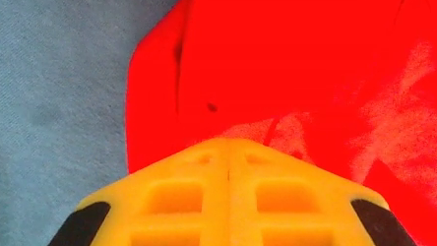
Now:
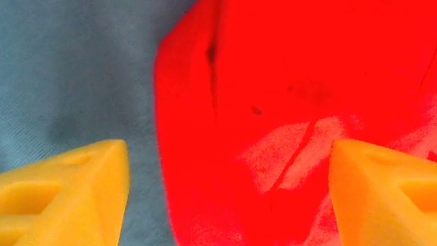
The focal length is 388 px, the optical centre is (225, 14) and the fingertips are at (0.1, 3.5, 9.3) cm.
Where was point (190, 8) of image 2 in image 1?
[166, 14]
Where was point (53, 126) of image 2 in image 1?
[37, 110]
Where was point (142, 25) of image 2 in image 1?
[124, 27]
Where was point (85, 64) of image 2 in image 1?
[70, 58]
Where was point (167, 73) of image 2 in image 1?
[140, 70]
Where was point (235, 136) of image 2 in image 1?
[194, 131]
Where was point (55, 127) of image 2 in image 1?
[39, 111]
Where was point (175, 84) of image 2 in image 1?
[146, 80]
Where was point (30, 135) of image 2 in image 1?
[17, 116]
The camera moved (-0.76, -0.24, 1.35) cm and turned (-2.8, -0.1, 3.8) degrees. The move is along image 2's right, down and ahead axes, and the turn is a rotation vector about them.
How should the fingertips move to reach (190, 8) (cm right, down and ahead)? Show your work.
In image 1: (166, 14)
Lens distortion: small
With the camera's turn undone = (166, 14) rotated by (2.8, 0.1, -3.8) degrees = (166, -1)
Disparity in x = 166 - 190 = -24 px
Pixels from centre = 166 - 225 = -59 px
Depth = (focal length · move right - pixels from centre · move ahead) / disparity = (388 · (-0.76) - (-59) · 1.35) / (-24) = (-294.88 - (-79.65)) / (-24) = -215.23 / (-24) = 9.0 cm
Right of the camera = (x - centre x) · depth / focal length = (190 - 225) · 9.0 / 388 = -0.8 cm
Down from the camera = (y - centre y) · depth / focal length = (8 - 14) · 9.0 / 388 = -0.1 cm
From the fingertips = (right, down, depth) - fingertips = (-0.8, -0.1, 9.0) - (0.1, 3.5, 9.3) = (-0.9, -3.6, -0.3) cm
Would closing now pinch that exact spot? no
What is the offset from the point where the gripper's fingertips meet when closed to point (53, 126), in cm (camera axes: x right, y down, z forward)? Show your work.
In image 1: (37, 110)
Lens distortion: small
With the camera's turn undone = (37, 110) rotated by (2.8, 0.1, -3.8) degrees = (46, 102)
Disparity in y = 102 - 126 = -24 px
Pixels from centre = 102 - 14 = 88 px
Depth = (focal length · move down - pixels from centre · move ahead) / disparity = (388 · (-0.24) - 88 · 1.35) / (-24) = (-93.12 - 118.8) / (-24) = -211.92 / (-24) = 8.8 cm
Right of the camera = (x - centre x) · depth / focal length = (53 - 225) · 8.8 / 388 = -3.9 cm
Down from the camera = (y - centre y) · depth / focal length = (126 - 14) · 8.8 / 388 = 2.5 cm
From the fingertips = (right, down, depth) - fingertips = (-3.9, 2.5, 8.8) - (0.1, 3.5, 9.3) = (-4.0, -1.0, -0.5) cm
Would closing now pinch that exact spot? maybe
